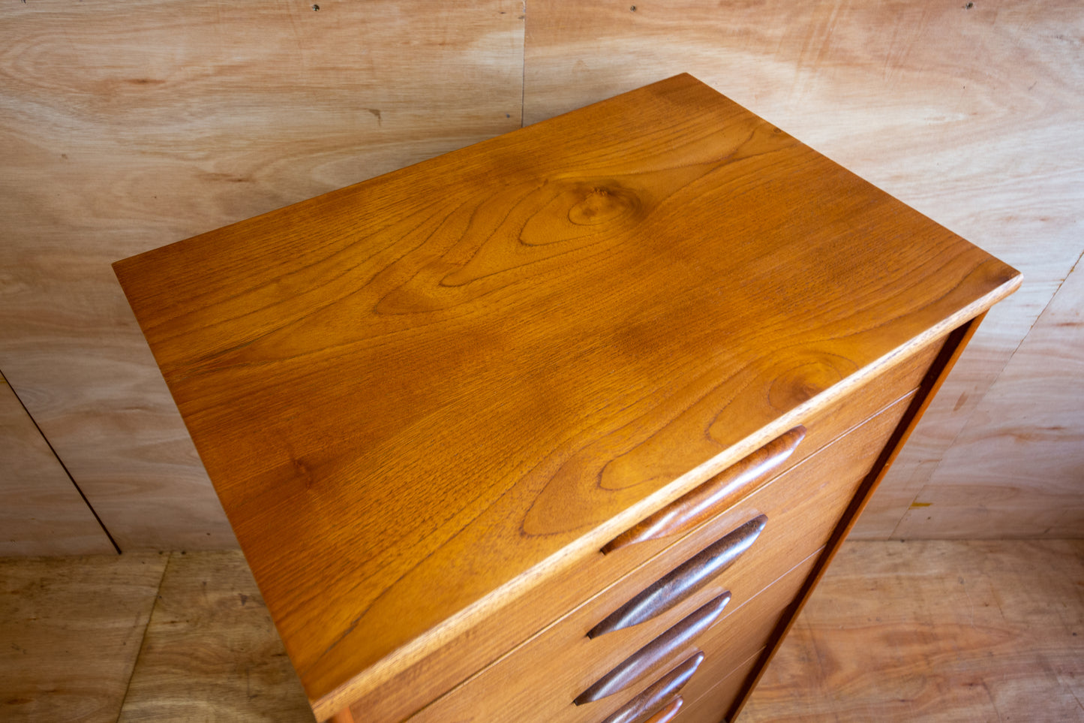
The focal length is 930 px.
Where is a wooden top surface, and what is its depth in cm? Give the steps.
Location: (525, 355)
Edges: (206, 466), (915, 212)
Apparent size = √((915 − 206)² + (466 − 212)²) = 753 px
Actual size ≈ 59.3 cm
Depth = focal length × actual size ÷ apparent size = 930 × 59.3 ÷ 753 = 73.2 cm
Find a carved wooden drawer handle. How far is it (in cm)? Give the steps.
Location: (709, 492)
Edges: (603, 550), (804, 433)
Apparent size = √((804 − 603)² + (550 − 433)²) = 233 px
Actual size ≈ 18.0 cm
Depth = focal length × actual size ÷ apparent size = 930 × 18.0 ÷ 233 = 71.8 cm
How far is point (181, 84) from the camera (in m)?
0.98
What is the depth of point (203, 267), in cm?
76.9
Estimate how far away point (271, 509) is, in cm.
62.7
